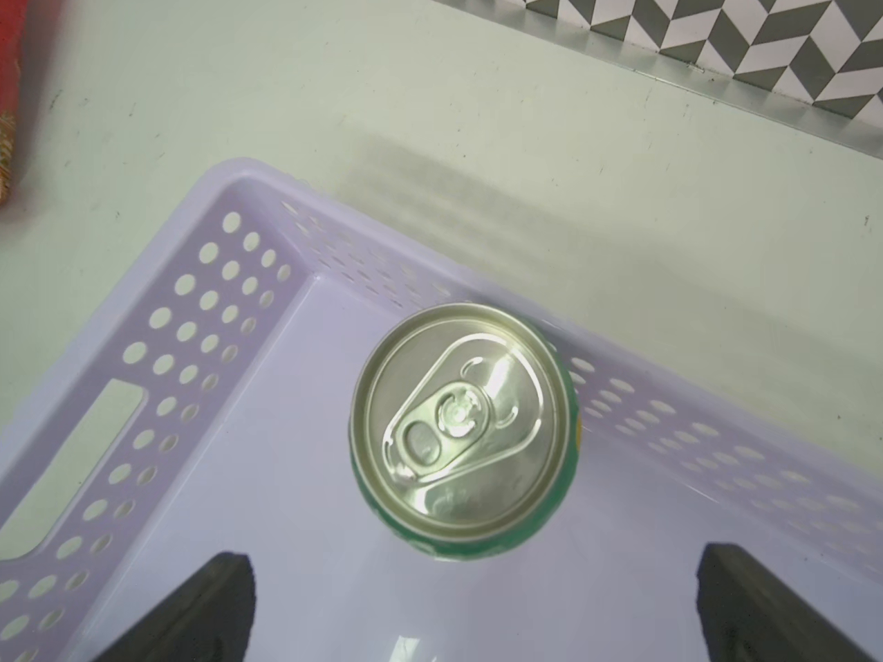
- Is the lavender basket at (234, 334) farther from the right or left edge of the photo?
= right
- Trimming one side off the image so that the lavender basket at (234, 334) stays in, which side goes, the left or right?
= right
